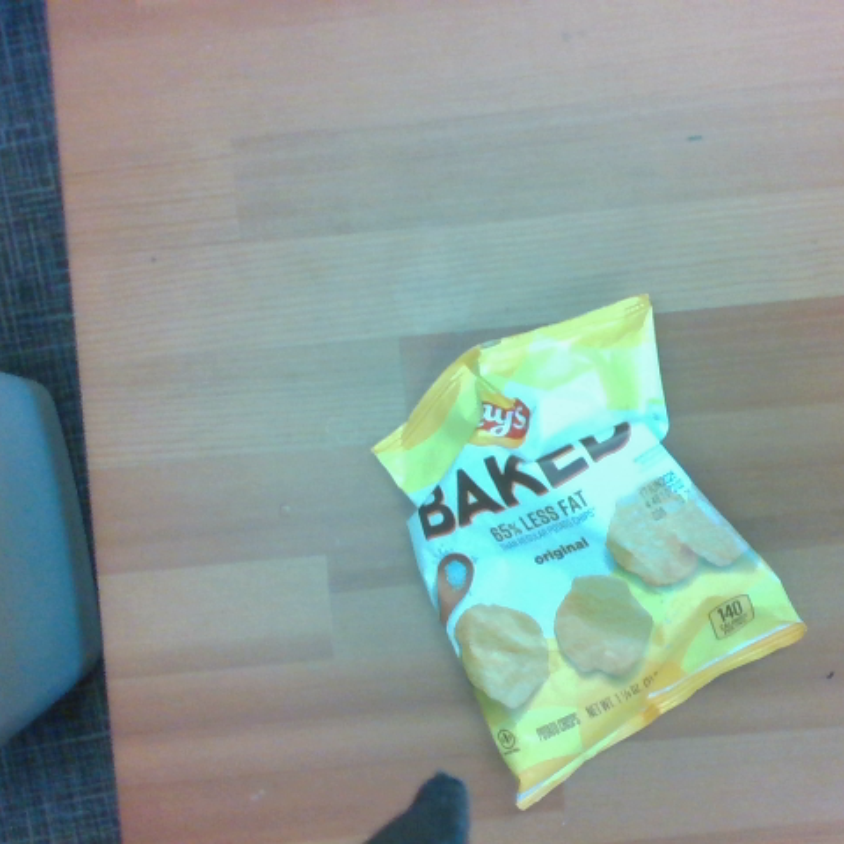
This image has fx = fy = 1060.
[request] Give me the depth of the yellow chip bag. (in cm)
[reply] Somewhere near 43 cm.
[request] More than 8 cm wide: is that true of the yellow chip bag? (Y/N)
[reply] Y
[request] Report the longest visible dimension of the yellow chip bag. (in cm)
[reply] 16 cm.
